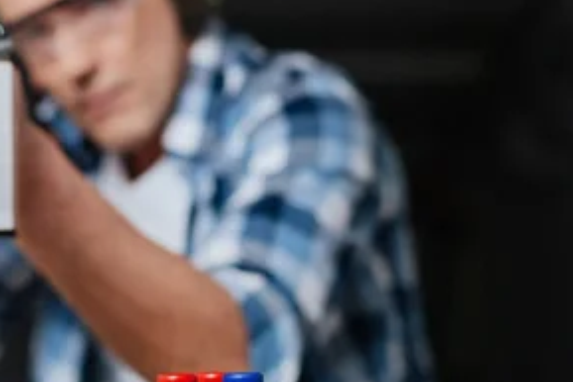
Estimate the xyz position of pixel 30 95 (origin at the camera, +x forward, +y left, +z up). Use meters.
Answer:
(1.28, 0.21, 0.08)

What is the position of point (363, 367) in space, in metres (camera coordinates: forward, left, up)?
(1.58, -0.08, -0.18)

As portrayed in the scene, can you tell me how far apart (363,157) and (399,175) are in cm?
22

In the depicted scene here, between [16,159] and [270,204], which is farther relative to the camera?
[270,204]

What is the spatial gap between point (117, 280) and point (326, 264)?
0.21 metres

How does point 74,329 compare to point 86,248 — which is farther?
point 74,329

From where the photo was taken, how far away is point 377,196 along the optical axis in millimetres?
1494

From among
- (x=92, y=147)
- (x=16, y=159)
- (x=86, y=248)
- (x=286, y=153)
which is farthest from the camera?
(x=92, y=147)

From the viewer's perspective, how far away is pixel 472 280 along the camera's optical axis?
1174 cm

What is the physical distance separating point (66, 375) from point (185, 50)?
0.38 meters

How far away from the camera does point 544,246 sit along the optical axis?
8656 mm

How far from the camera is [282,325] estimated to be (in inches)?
48.5

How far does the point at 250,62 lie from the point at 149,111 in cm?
12

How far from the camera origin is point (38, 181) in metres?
1.07

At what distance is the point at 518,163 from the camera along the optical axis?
28.6ft

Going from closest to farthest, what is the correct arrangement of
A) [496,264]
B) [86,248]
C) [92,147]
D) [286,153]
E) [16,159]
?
[16,159]
[86,248]
[286,153]
[92,147]
[496,264]

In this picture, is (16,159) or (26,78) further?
(26,78)

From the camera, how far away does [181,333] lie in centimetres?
119

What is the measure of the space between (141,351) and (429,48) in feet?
20.4

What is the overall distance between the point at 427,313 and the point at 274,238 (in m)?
11.3

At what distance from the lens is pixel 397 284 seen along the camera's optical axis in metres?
1.64

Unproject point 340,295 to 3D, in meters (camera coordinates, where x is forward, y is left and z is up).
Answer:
(1.56, -0.05, -0.11)

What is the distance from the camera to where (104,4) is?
1546mm
